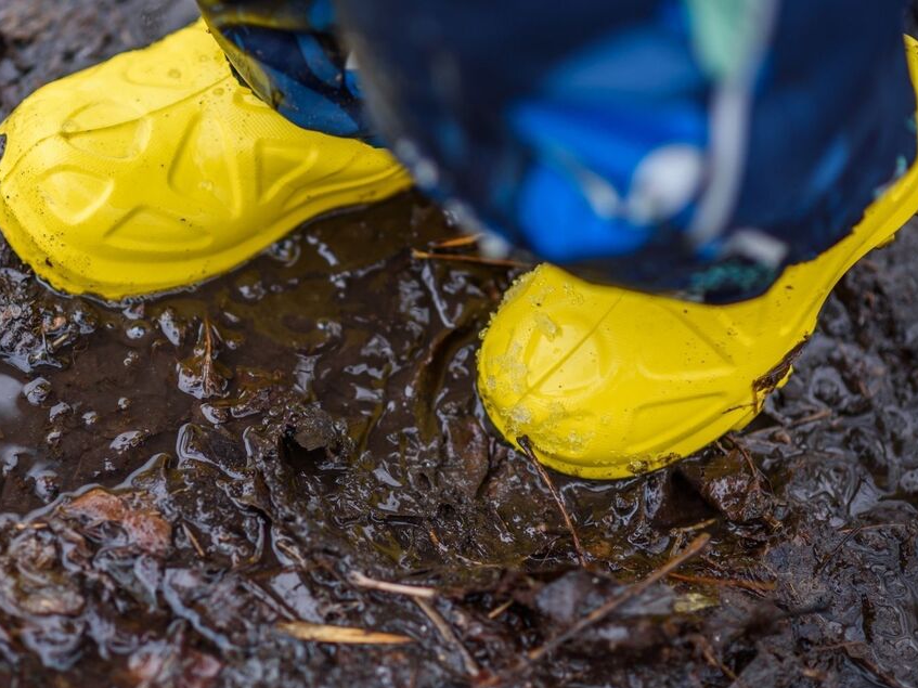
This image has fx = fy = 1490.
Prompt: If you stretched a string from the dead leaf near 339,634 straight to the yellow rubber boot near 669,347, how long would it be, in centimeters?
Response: Approx. 14.2 centimeters

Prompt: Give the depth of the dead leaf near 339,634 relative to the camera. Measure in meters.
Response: Approx. 0.448 meters

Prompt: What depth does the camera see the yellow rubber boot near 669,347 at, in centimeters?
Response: Approx. 48.3 centimeters

